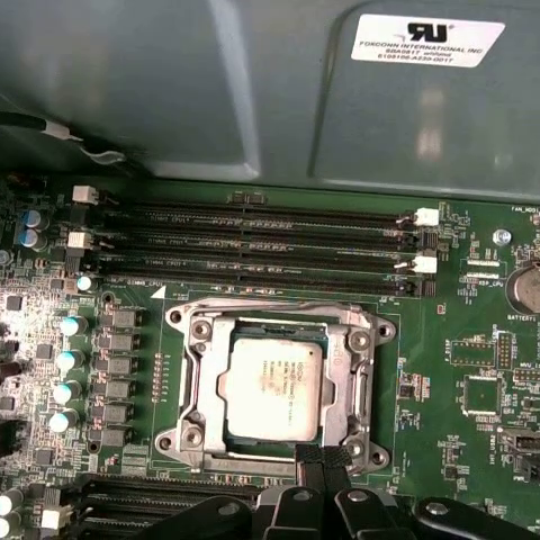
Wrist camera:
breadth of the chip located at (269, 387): 4.3 centimeters
